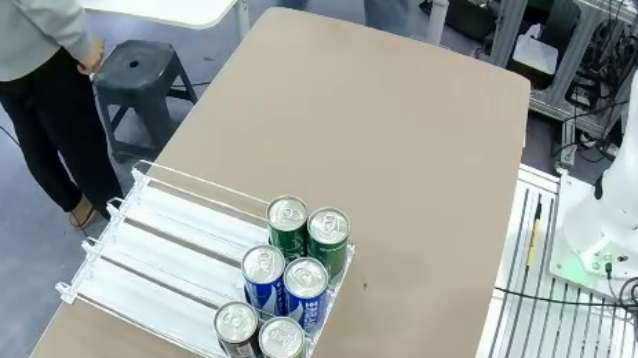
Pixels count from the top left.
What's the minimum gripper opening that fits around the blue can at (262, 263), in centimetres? approximately 4.3 cm
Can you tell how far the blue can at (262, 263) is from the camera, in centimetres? approximately 57.9 cm
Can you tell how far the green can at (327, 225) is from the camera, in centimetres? approximately 59.8 cm
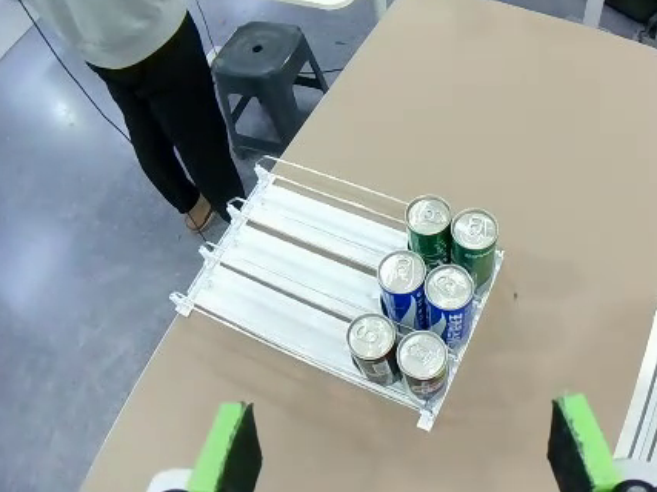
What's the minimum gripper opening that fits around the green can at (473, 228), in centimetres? approximately 4.7 cm
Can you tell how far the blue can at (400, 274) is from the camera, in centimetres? approximately 57.7 cm
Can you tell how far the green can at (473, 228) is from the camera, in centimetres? approximately 59.8 cm
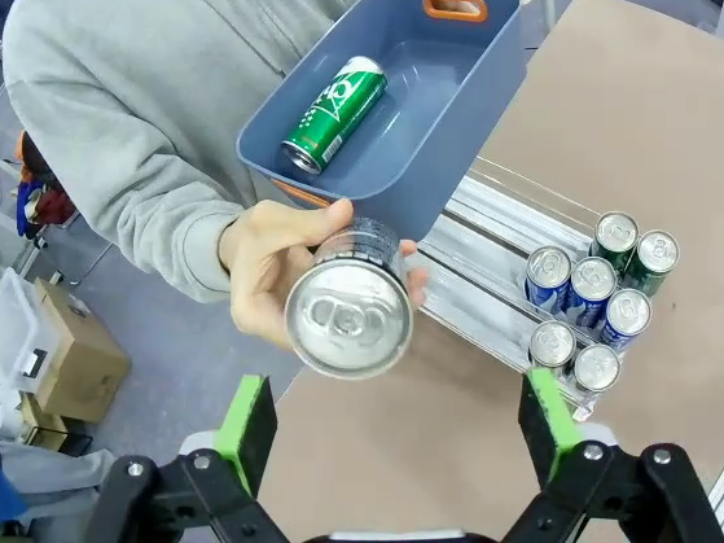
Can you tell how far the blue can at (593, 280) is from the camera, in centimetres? approximately 48.3 cm
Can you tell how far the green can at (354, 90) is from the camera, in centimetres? approximately 48.1 cm
